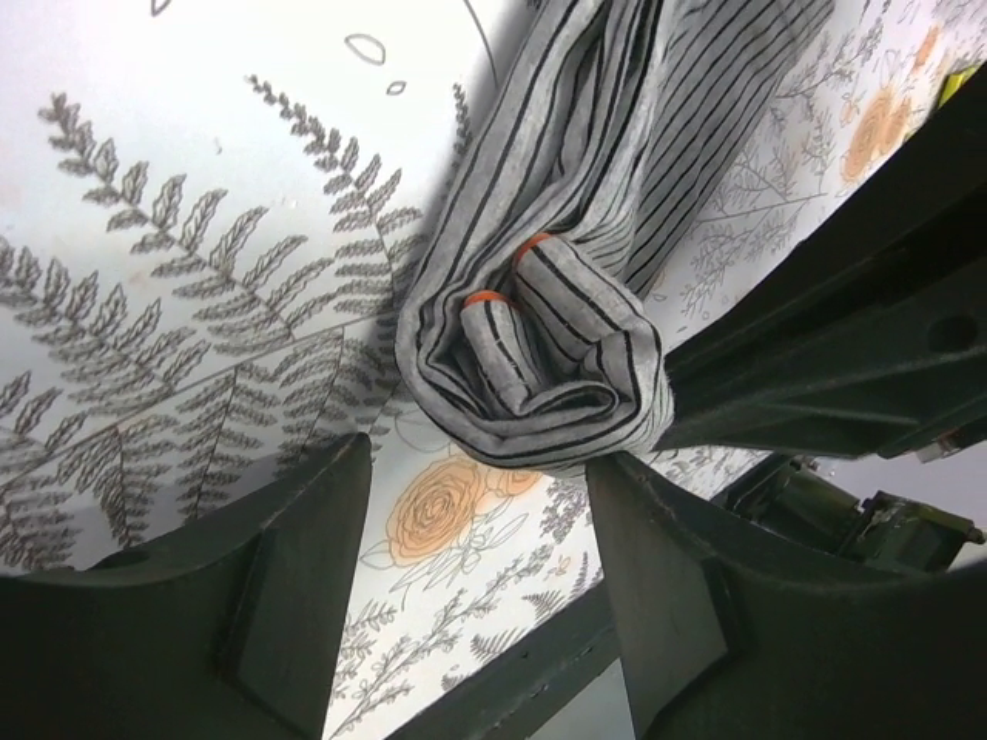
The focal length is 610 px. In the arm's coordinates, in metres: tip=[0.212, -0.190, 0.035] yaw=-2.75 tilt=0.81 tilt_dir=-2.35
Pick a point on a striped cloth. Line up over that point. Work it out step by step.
Striped cloth: pixel (633, 100)
Going straight down, the gripper lands at: (420, 410)
Gap right in the image ≈ 0.049 m
Gap up in the image ≈ 0.074 m
Image right, in the arm's axes = (cos(yaw), sin(yaw)) = (cos(-2.75), sin(-2.75)) = (-0.924, -0.382)
Image up, in the arm's axes = (-sin(yaw), cos(yaw)) = (0.382, -0.924)
Move = gap right * image right + gap up * image up = 0.049 * (-0.924, -0.382) + 0.074 * (0.382, -0.924) = (-0.017, -0.087) m
New position = tip + move = (0.212, -0.190) + (-0.017, -0.087) = (0.195, -0.277) m
Length of the move = sqrt((-0.017)^2 + (-0.087)^2) = 0.089 m
Lined up already (within 0.02 m)? 0.089 >= 0.02, so no
